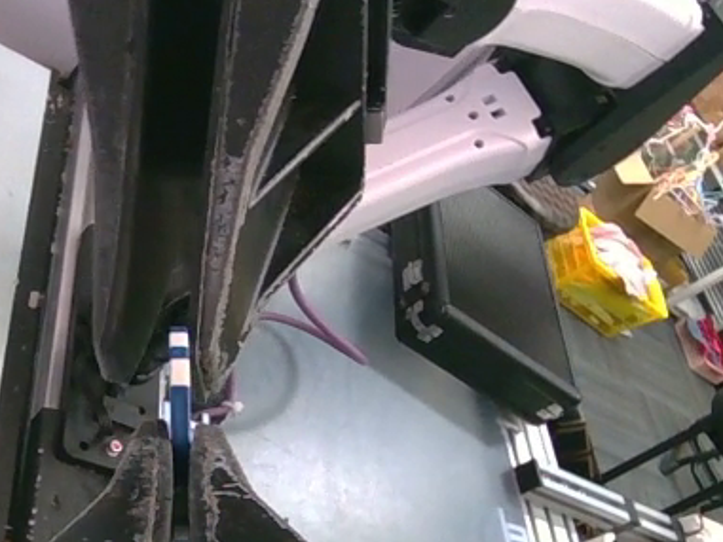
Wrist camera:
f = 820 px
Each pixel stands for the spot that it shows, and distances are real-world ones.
distance from the spot at pixel (x=611, y=55) to the spot at pixel (x=150, y=16)	35 cm
the spot at pixel (x=714, y=213) camera depth	426 cm
estimated 3D distance, the spot at pixel (x=488, y=198) to the spot at pixel (x=217, y=457)	91 cm
camera depth of the spot at pixel (x=50, y=226)	58 cm
additional distance the spot at pixel (x=611, y=55) beyond the spot at pixel (x=217, y=457)	34 cm
farther-by the spot at pixel (x=685, y=451) vs the spot at pixel (x=150, y=16)	251 cm
